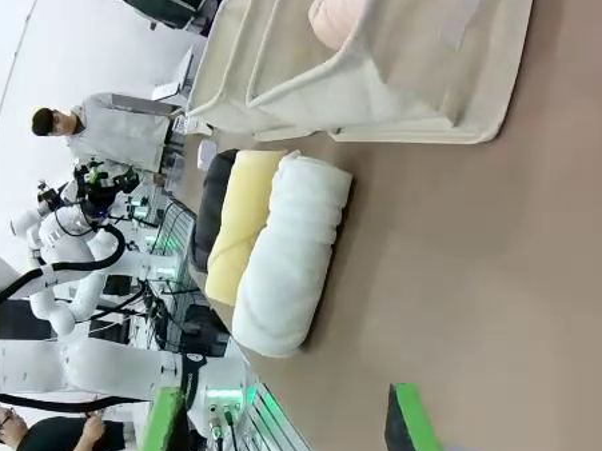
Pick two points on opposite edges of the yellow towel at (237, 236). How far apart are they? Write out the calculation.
True span: about 20.9 cm
Edges: (220, 301), (261, 151)
Span in the image = sqrt((261 - 220)^2 + (301 - 151)^2) = 156 px
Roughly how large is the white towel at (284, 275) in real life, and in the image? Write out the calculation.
True span: about 20.3 cm
Edges: (260, 352), (321, 162)
Span in the image = sqrt((321 - 260)^2 + (352 - 162)^2) = 200 px
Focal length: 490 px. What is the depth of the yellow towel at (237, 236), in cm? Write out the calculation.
Depth = focal length * true span / span in the image = 490 * 20.9 / 156 = 65.6 cm
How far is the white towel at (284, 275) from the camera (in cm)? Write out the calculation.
Depth = focal length * true span / span in the image = 490 * 20.3 / 200 = 49.7 cm
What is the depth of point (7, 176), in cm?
341.1
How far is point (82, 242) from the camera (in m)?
1.13
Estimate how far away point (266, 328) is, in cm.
49.0
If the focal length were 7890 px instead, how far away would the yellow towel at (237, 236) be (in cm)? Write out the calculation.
Depth = focal length * true span / span in the image = 7890 * 20.9 / 156 = 1057.1 cm
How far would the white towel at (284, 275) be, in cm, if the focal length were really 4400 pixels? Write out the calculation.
Depth = focal length * true span / span in the image = 4400 * 20.3 / 200 = 446.6 cm
